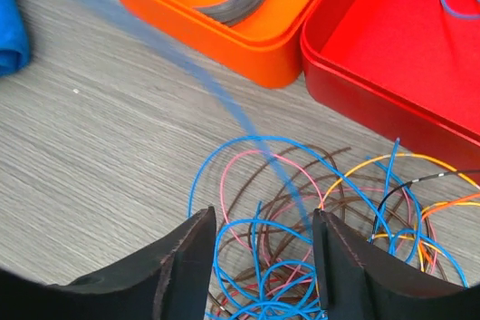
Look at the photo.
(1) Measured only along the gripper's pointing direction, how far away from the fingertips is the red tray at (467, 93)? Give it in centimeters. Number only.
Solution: 12
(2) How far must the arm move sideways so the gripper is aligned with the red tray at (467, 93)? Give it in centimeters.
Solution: 14 right
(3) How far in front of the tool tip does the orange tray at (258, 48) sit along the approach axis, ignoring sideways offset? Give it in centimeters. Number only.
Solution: 12
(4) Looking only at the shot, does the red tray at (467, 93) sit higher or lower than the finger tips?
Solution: Higher.
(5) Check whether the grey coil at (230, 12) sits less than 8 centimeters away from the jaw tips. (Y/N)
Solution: N.
